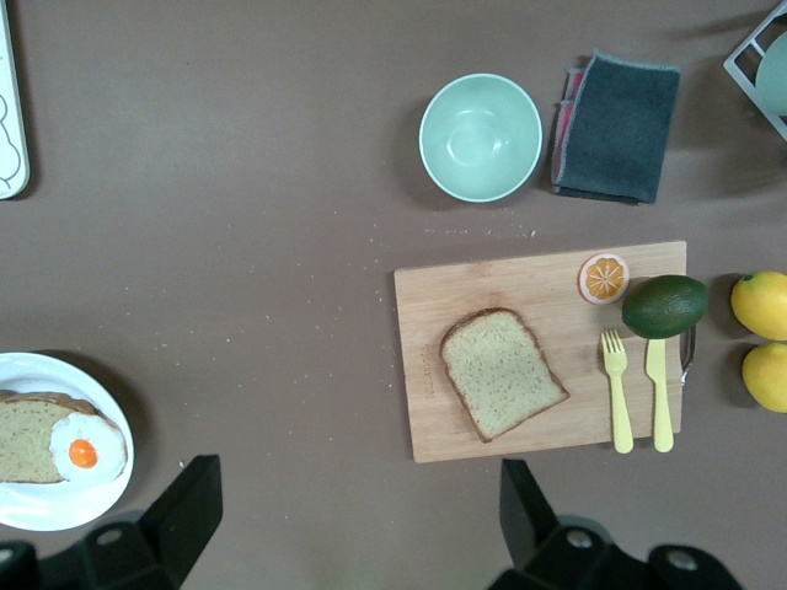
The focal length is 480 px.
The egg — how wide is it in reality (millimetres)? 89
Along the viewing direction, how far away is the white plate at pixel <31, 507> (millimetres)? 564
